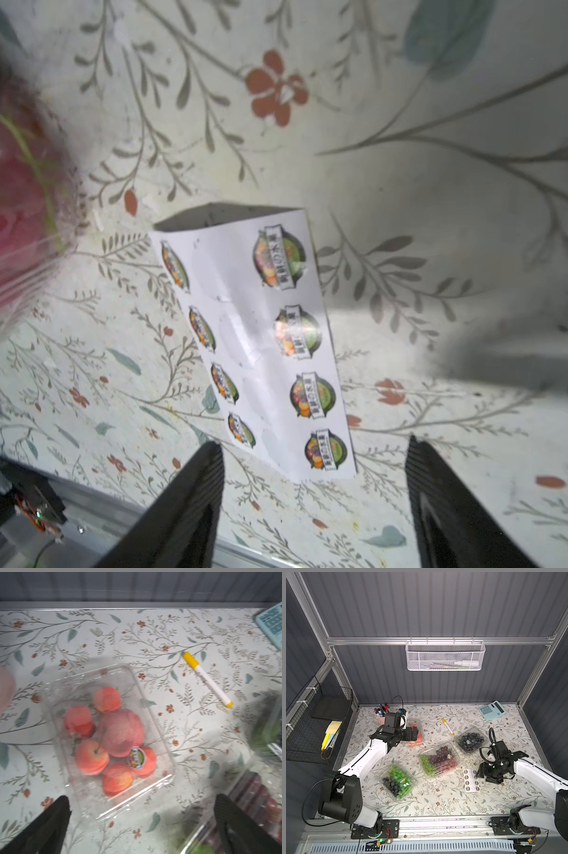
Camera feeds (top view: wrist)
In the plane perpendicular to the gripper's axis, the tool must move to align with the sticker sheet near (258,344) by 3 centimetres to the left and 0 centimetres up.
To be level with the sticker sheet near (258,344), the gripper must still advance 5 centimetres.
